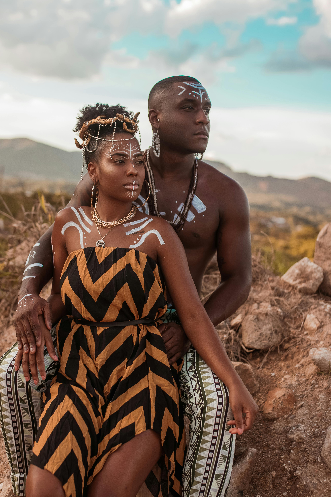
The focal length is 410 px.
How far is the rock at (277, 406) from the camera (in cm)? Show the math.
Opposite edges: (264, 404), (294, 404)
True span ≈ 18.4 cm
Span in the image = 294 − 264 = 30 px
Distance from the camera = focal length × true span ÷ span in the image = 410 × 18.4 ÷ 30 = 251.5 cm
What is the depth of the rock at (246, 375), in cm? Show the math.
Opposite edges: (233, 361), (253, 393)
True span ≈ 25.3 cm
Span in the image = √((253 − 233)² + (393 − 361)²) = 38 px
Distance from the camera = focal length × true span ÷ span in the image = 410 × 25.3 ÷ 38 = 273.0 cm
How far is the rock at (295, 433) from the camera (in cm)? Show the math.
Opposite edges: (287, 434), (305, 434)
True span ≈ 9.7 cm
Span in the image = 305 − 287 = 18 px
Distance from the camera = focal length × true span ÷ span in the image = 410 × 9.7 ÷ 18 = 220.9 cm
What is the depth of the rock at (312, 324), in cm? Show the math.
Opposite edges: (307, 314), (320, 327)
True span ≈ 13.8 cm
Span in the image = √((320 − 307)² + (327 − 314)²) = 18 px
Distance from the camera = focal length × true span ÷ span in the image = 410 × 13.8 ÷ 18 = 314.3 cm
